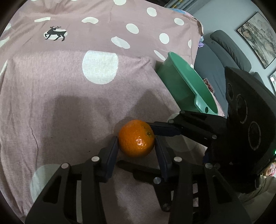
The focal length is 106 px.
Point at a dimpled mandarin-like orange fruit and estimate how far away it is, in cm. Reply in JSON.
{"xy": [136, 138], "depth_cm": 10.4}
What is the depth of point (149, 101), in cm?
18.1
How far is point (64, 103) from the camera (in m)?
0.108
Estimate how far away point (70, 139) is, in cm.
9.5
